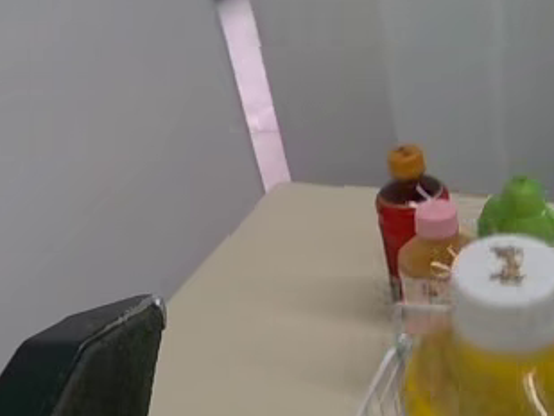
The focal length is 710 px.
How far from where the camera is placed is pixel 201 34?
0.846 meters

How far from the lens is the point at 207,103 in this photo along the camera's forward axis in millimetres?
861

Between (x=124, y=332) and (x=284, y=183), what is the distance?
811 millimetres

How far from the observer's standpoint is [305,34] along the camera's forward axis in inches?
36.53

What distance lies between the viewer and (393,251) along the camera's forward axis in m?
0.577

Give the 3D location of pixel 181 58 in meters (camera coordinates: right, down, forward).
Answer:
(-0.106, -0.169, 0.829)

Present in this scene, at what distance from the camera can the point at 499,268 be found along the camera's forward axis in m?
0.171

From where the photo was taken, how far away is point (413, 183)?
55.8 cm

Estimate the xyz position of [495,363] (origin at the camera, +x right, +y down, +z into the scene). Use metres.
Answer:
(0.054, 0.038, 0.168)

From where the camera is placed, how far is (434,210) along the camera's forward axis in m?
0.483

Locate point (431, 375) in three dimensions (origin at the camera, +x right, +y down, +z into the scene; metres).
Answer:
(0.042, 0.046, 0.187)

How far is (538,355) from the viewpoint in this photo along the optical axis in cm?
16.5

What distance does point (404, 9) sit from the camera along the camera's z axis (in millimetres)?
901
